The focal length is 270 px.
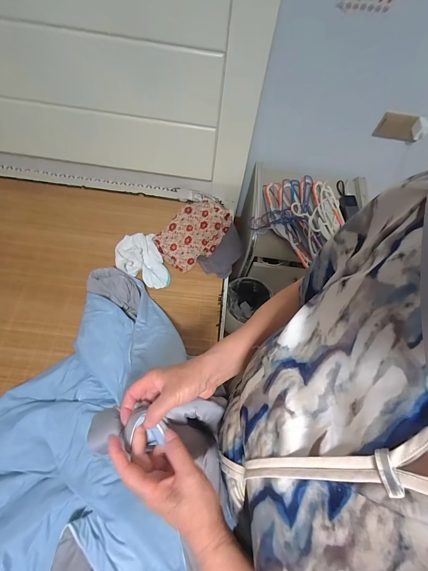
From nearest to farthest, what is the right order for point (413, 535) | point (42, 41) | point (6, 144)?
point (413, 535) → point (42, 41) → point (6, 144)

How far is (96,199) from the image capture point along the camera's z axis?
41.58 inches

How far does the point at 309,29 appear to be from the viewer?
80.8 cm

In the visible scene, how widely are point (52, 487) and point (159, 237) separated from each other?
0.768 m

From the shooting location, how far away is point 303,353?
0.265 meters

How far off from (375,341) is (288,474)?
5.22 inches

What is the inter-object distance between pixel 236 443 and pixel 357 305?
0.759 ft

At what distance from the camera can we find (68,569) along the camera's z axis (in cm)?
54.7

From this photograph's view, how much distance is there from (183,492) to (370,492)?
7.71 inches

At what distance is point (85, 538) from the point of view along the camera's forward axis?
550 mm

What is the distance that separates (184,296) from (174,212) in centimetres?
37.7

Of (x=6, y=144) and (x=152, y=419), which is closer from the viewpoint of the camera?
(x=152, y=419)

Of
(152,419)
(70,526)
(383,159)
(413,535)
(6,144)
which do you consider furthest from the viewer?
(383,159)

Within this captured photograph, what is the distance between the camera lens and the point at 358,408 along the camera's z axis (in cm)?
20.7

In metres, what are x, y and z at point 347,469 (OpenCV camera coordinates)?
(0.096, 0.132, 0.191)

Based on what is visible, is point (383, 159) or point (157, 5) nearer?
point (157, 5)

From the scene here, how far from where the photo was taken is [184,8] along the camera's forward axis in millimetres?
782

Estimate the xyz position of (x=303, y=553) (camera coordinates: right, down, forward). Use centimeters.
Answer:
(6.7, 20.0, 20.0)

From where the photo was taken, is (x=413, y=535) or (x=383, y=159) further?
(x=383, y=159)

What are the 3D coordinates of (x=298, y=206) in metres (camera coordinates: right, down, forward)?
(0.328, -0.308, 1.040)

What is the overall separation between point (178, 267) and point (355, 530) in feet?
2.787

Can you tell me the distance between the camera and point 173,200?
111.4 cm

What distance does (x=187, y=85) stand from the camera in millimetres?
861
